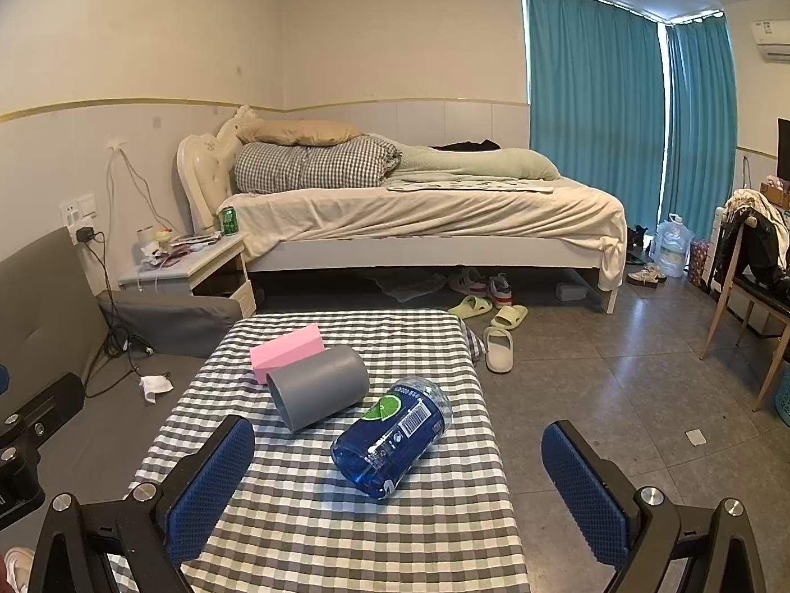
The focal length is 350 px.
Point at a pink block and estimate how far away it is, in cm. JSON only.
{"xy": [287, 350], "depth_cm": 41.1}
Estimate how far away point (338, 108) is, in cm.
248.6
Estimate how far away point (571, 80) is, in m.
2.247
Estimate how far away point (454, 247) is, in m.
1.467
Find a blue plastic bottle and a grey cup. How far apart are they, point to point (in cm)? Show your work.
Blue plastic bottle: pixel (392, 445), depth ≈ 27.1 cm
Grey cup: pixel (317, 387), depth ≈ 34.6 cm
Difference in the image plane ≈ 8.5 cm
Depth difference = 34.6 - 27.1 = 7.5 cm
Distance = √(difference in the image plane² + depth difference²) = √(8.5² + 7.5²) = 11.3 cm
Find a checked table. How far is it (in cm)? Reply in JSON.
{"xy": [343, 560], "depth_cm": 22.7}
